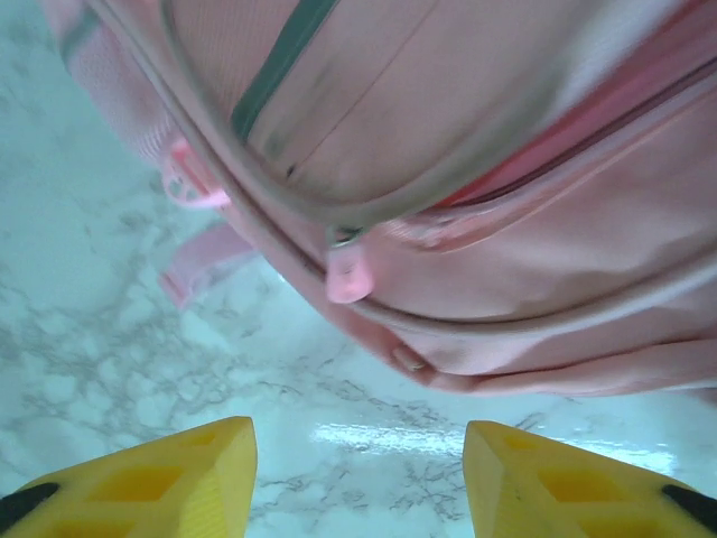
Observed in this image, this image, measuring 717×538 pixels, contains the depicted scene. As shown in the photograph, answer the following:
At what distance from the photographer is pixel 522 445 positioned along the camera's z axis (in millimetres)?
78

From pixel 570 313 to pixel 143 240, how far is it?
27.3cm

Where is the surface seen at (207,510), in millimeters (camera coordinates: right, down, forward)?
(-23, 37, 68)

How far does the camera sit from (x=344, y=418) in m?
0.248

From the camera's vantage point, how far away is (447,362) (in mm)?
145

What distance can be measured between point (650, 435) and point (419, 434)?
4.15 inches

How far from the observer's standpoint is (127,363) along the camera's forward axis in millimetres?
309

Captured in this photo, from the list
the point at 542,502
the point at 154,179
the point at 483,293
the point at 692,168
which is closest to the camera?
the point at 542,502

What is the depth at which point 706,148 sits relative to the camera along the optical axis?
0.091 metres

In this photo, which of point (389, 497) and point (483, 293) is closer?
point (483, 293)

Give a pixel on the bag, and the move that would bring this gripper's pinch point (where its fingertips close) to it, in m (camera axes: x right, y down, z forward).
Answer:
(527, 247), offset (0.042, -0.042, 0.018)

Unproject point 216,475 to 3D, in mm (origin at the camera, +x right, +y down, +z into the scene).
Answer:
(-23, 33, 71)

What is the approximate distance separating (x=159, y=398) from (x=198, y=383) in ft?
0.122

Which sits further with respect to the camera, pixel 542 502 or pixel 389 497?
pixel 389 497

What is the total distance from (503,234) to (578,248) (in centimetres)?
1.8

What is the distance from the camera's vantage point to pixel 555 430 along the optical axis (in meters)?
0.207

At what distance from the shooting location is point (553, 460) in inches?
2.83

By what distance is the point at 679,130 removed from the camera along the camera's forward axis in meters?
0.091
